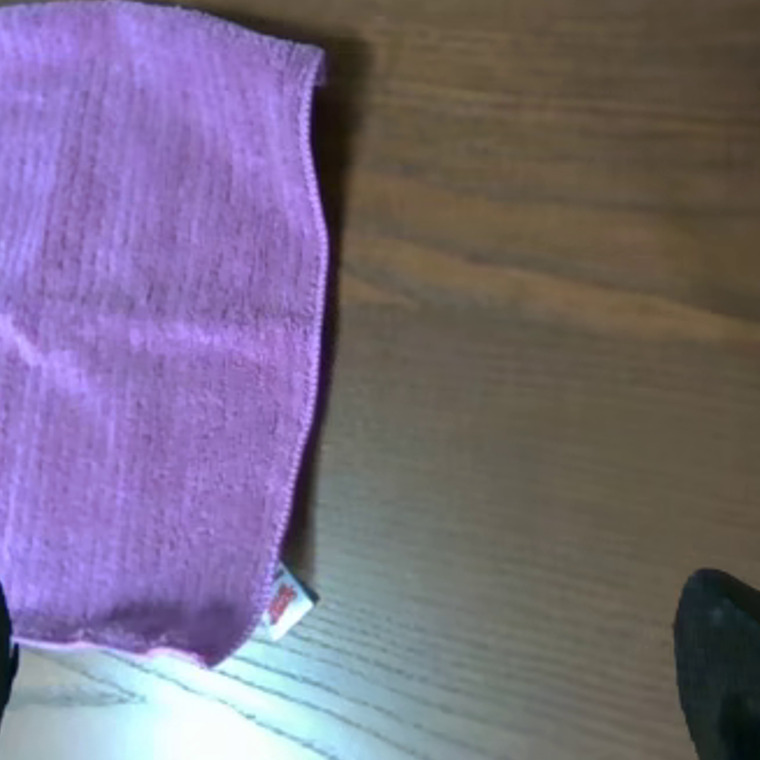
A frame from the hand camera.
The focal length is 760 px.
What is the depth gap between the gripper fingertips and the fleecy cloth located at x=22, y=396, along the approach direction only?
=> 223 millimetres
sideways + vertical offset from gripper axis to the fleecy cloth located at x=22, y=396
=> left by 139 millimetres, down by 83 millimetres
